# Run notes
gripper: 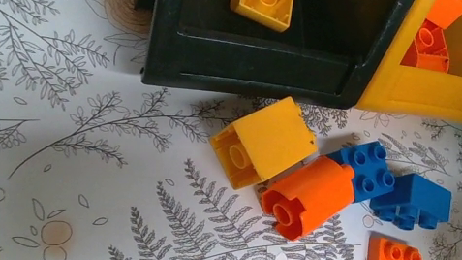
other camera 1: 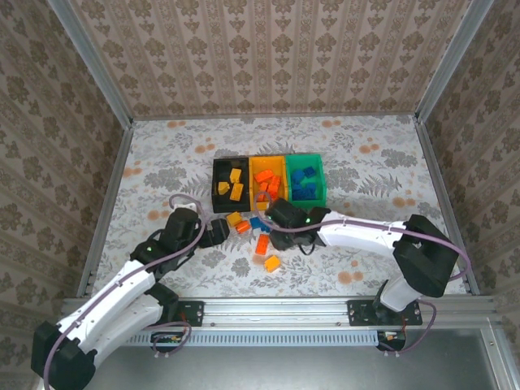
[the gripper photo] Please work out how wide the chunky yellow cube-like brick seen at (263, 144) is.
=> 0.032 m
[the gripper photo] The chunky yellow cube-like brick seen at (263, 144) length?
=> 0.049 m
